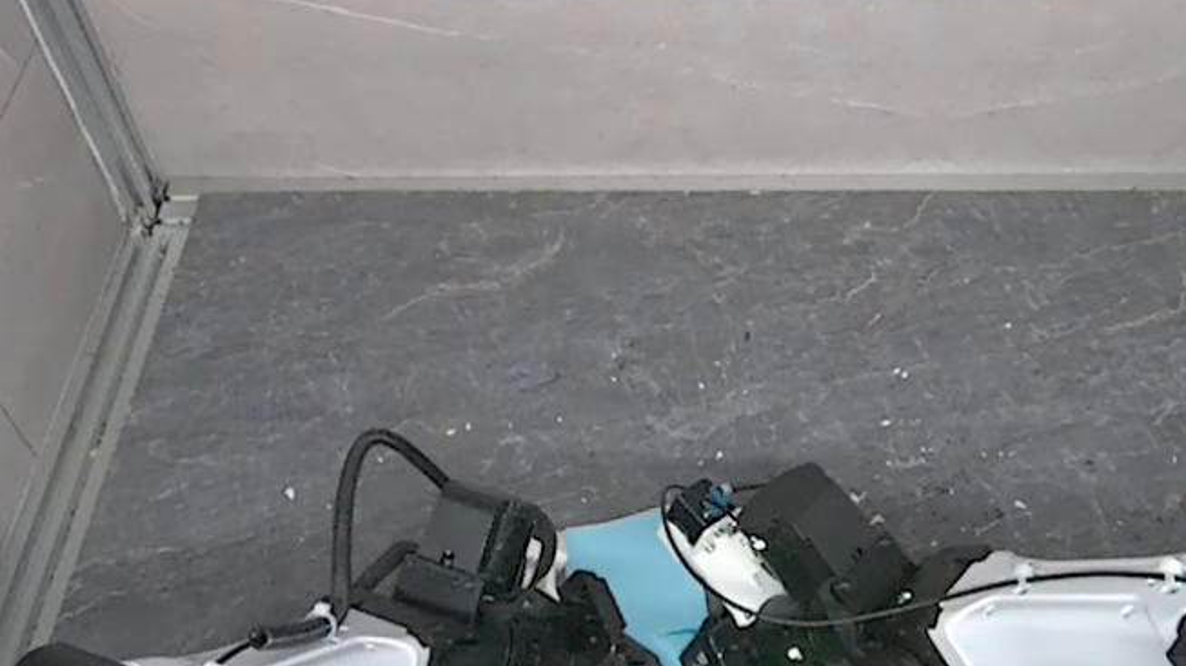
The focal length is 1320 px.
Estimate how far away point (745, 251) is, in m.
1.190
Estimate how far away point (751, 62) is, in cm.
117.2
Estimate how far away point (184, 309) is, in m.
1.151
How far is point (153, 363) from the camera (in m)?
1.110
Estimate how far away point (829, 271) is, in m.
1.175
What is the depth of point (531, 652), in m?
0.793
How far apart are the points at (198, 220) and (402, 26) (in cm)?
27.6
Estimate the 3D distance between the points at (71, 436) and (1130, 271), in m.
0.924
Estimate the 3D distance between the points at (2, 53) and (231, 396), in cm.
32.5
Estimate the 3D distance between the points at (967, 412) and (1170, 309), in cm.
22.0
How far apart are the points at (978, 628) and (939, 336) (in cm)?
48.8
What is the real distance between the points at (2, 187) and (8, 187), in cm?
0.5
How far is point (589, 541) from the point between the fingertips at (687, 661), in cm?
14.2
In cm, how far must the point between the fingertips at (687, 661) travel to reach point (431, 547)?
25.6
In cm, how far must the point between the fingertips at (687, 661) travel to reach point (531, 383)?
28.2
